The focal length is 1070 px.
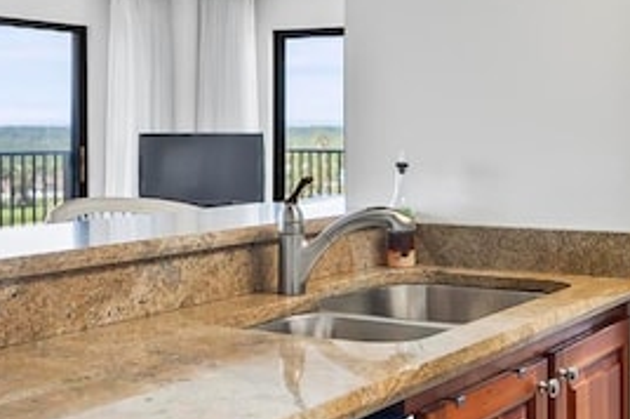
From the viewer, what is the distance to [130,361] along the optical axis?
173 centimetres

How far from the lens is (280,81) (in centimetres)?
846

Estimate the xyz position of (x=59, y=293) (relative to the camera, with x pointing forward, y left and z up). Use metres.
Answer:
(1.94, 0.44, -0.14)

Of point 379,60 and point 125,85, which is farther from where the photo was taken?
point 125,85

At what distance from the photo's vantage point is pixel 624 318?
2414 mm

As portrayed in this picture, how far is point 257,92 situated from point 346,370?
22.8ft

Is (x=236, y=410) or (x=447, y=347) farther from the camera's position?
(x=447, y=347)

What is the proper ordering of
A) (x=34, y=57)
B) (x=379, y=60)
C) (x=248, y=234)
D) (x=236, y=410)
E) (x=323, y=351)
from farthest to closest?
(x=34, y=57) → (x=379, y=60) → (x=248, y=234) → (x=323, y=351) → (x=236, y=410)

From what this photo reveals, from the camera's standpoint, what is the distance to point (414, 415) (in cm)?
171

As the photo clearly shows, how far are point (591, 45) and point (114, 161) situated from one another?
620 cm

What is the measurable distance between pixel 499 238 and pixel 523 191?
0.45ft

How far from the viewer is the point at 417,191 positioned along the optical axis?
2.79m

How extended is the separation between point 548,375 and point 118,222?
1.15 meters

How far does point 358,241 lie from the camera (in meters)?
2.67

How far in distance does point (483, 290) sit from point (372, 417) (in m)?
1.00

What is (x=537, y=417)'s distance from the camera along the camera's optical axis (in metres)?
2.04

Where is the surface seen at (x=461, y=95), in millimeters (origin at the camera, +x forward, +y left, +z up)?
(2680, -373, 289)

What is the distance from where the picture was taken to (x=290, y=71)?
27.7 feet

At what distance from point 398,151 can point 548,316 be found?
2.90ft

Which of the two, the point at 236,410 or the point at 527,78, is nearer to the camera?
the point at 236,410

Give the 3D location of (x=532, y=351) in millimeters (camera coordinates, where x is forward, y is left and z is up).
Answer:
(2022, -416, -273)

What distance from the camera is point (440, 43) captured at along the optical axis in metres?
2.70

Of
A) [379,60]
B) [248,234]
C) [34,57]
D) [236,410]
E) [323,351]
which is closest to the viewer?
[236,410]
